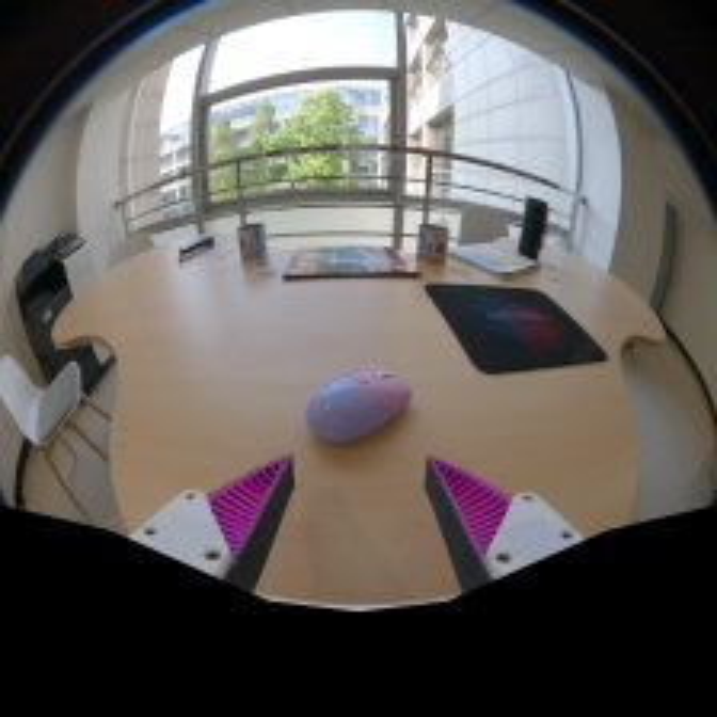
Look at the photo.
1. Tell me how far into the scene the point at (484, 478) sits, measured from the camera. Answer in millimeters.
203
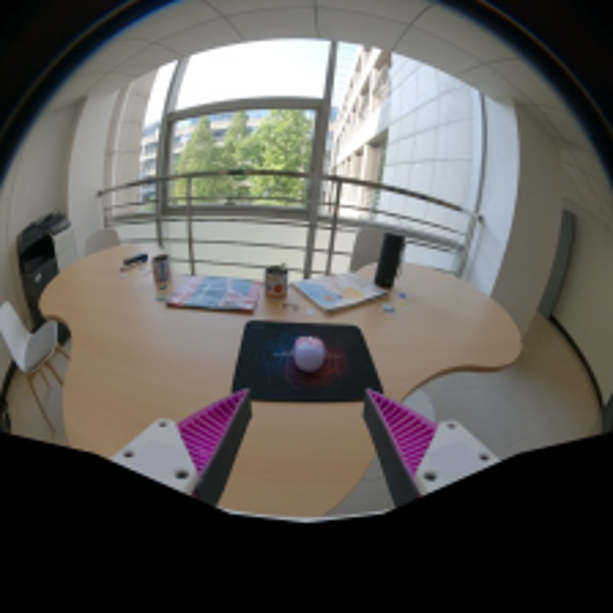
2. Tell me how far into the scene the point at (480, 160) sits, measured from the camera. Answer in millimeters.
1494
